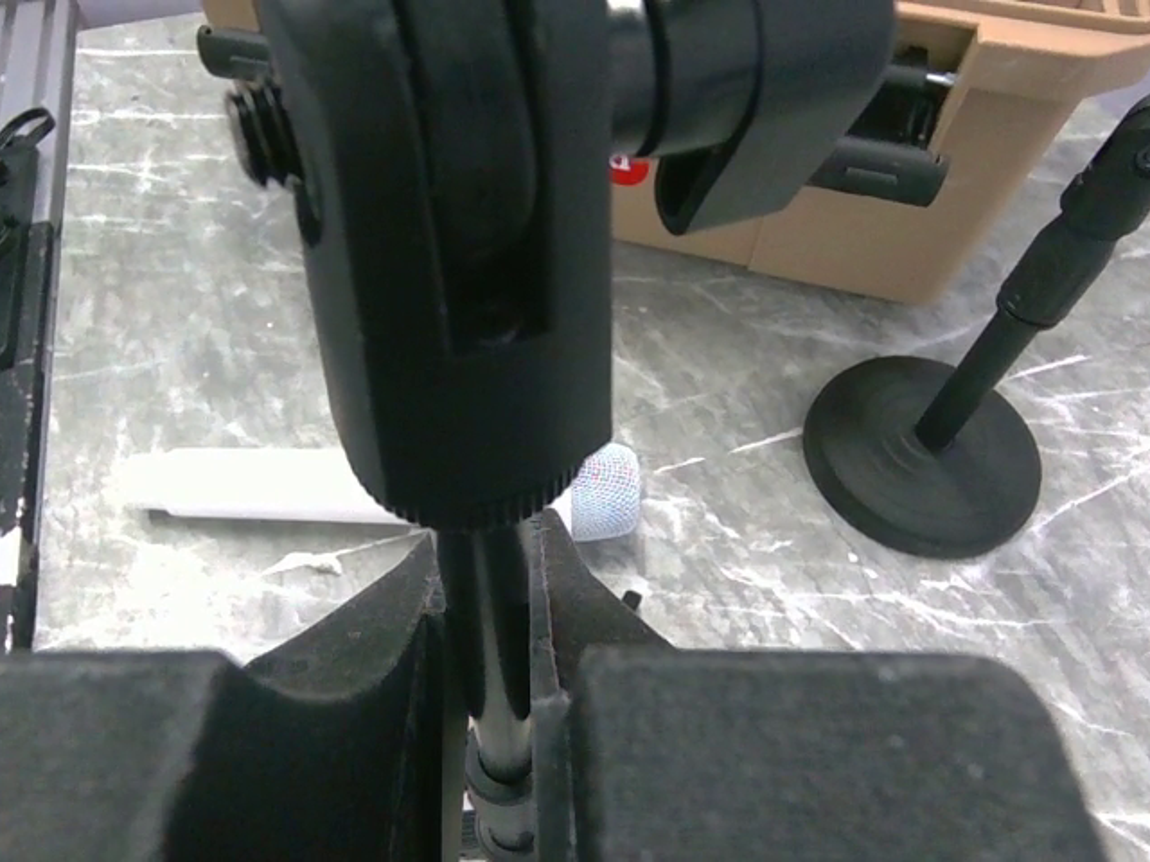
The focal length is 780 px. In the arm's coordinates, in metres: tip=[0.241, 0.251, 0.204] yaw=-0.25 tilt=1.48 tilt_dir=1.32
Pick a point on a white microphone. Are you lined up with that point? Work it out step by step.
White microphone: pixel (193, 483)
Spot straight below the gripper: (517, 755)
Error right in the picture ≈ -0.148 m
Error up in the picture ≈ 0.109 m
Picture right, in the arm's axes = (cos(yaw), sin(yaw)) = (cos(-0.25), sin(-0.25)) = (0.969, -0.247)
Picture up, in the arm's axes = (-sin(yaw), cos(yaw)) = (0.247, 0.969)
Move = error right × picture right + error up × picture up = -0.148 × (0.969, -0.247) + 0.109 × (0.247, 0.969) = (-0.116, 0.142) m
Target = tip + move = (0.241, 0.251) + (-0.116, 0.142) = (0.125, 0.393) m
Length of the move = √((-0.116)² + 0.142²) = 0.183 m
Lined up (within 0.02 m)? 0.183 ≥ 0.02, so no
